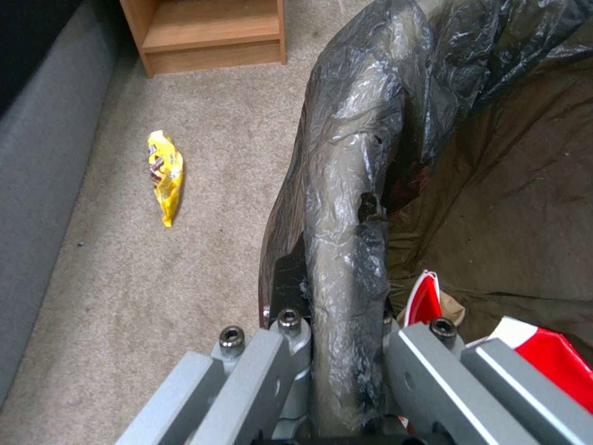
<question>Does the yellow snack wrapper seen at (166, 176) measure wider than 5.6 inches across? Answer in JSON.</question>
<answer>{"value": false}</answer>
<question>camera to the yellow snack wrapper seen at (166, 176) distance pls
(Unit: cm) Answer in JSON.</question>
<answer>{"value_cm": 63.3}</answer>
